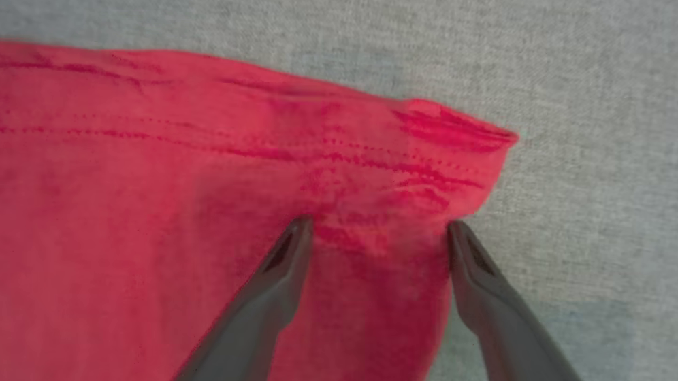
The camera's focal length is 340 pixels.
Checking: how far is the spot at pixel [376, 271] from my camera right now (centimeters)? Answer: 10.8 cm.
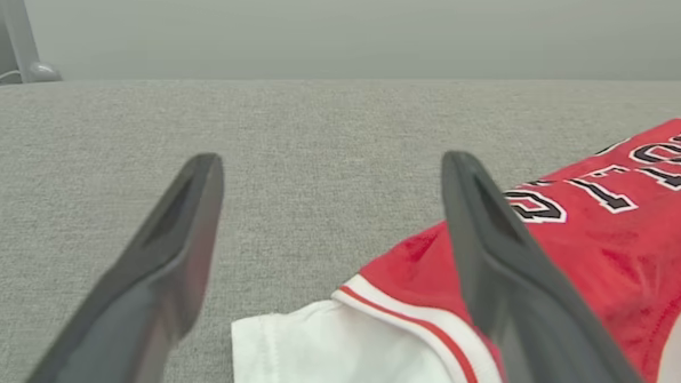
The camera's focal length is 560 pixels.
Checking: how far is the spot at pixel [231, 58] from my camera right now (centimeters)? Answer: 66.8 cm.
